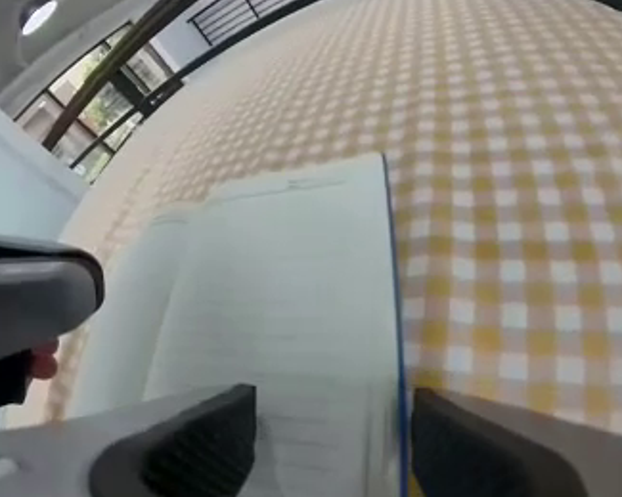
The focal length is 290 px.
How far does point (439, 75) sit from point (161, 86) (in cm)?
121.1

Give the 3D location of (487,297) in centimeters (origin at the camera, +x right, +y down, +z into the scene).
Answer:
(7.6, 2.2, 11.1)

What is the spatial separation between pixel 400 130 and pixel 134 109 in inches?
56.09

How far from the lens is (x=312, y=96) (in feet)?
0.904

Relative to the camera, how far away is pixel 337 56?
0.305 m

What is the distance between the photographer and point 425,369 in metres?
0.109

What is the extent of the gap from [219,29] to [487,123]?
28.007 feet

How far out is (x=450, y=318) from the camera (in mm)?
115

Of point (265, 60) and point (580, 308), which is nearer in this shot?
point (580, 308)

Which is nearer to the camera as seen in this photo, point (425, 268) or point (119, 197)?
point (425, 268)

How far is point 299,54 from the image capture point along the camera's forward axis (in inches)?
14.58

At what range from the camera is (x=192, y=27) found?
606.9 cm

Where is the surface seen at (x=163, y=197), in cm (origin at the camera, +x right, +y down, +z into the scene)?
(-17.6, -6.0, 32.3)

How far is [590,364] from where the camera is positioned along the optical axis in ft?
0.252

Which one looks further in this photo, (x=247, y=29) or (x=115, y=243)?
(x=247, y=29)

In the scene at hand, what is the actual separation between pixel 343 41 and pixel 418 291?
0.354 meters

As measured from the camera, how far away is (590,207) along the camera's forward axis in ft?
0.333
